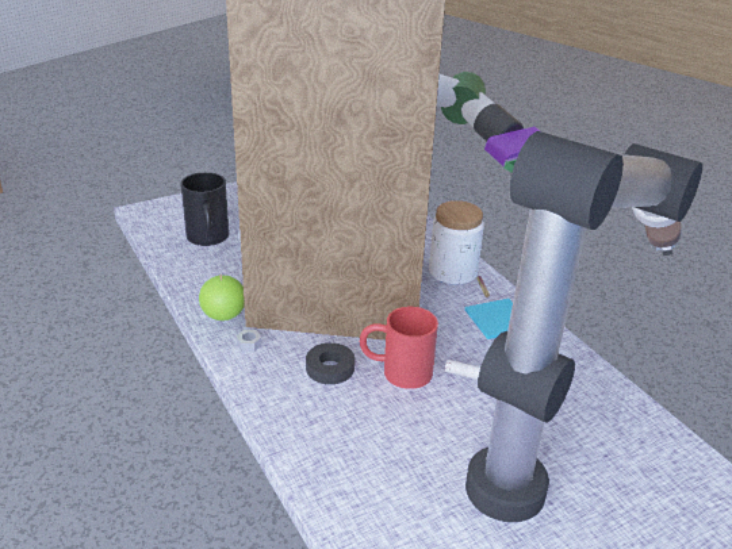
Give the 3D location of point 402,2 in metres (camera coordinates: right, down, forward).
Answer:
(0.043, -0.319, 0.944)

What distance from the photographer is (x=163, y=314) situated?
2303 millimetres

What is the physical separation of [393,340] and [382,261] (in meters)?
0.117

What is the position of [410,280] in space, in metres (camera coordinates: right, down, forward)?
(0.064, 0.009, 1.159)

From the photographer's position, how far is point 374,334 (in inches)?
48.05

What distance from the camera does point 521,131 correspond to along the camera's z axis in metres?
1.469

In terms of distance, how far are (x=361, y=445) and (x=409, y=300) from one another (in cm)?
23.6

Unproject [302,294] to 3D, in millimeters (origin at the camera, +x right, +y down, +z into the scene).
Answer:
(-94, 29, 1193)

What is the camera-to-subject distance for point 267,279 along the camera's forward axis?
1.185m

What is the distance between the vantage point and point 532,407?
0.851 meters

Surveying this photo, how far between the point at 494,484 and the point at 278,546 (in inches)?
33.36

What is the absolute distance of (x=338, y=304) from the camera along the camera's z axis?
119.7cm

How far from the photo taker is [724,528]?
0.955 meters

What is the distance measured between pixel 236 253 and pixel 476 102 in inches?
20.61

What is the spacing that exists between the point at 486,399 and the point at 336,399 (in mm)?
207

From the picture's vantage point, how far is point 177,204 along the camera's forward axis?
1547 millimetres

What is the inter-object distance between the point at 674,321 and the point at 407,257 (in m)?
1.485

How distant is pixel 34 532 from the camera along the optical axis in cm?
167.6
